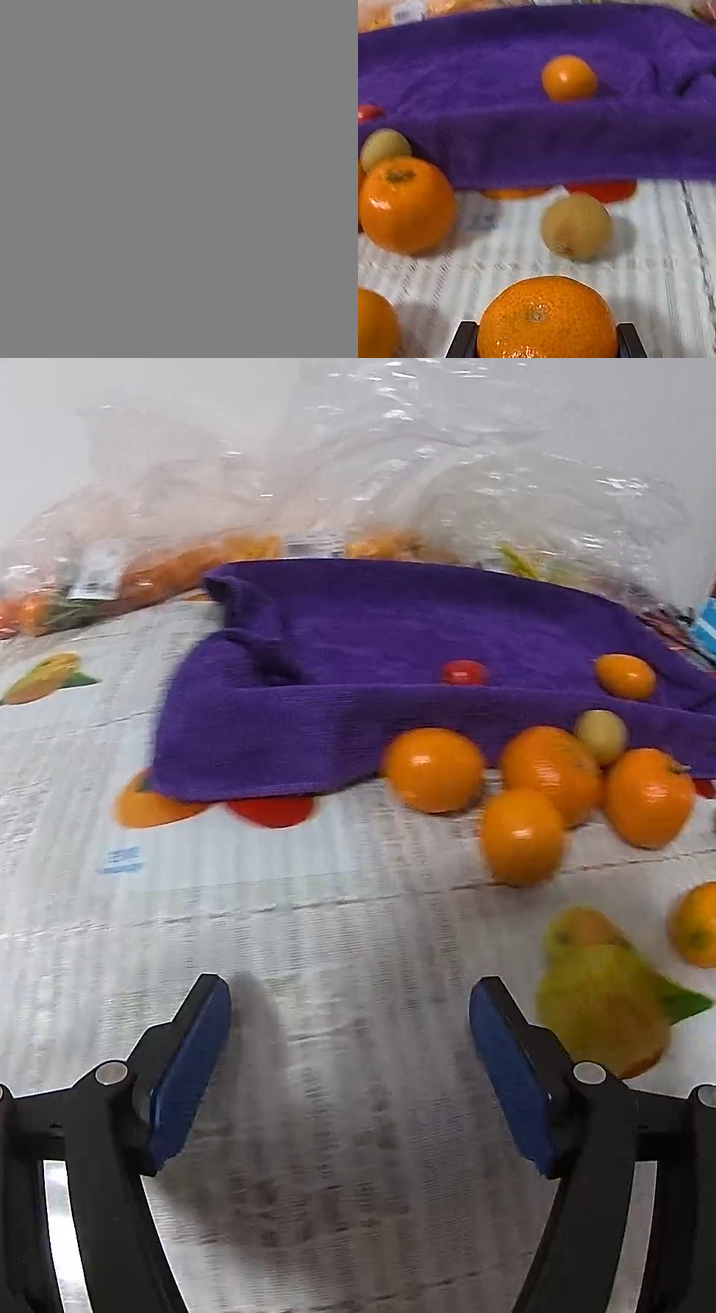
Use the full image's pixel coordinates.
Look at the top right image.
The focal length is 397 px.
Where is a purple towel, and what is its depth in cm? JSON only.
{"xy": [514, 117], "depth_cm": 18.0}
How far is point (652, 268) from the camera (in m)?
0.157
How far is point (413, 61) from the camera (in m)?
0.332
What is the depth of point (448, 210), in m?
0.166
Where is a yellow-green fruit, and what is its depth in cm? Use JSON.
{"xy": [576, 227], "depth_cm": 15.0}
